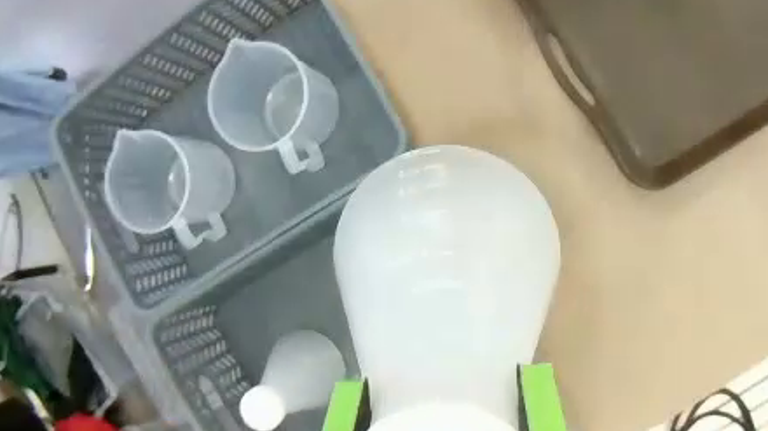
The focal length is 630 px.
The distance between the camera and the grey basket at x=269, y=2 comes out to 595 mm.
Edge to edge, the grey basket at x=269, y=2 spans 319 mm.
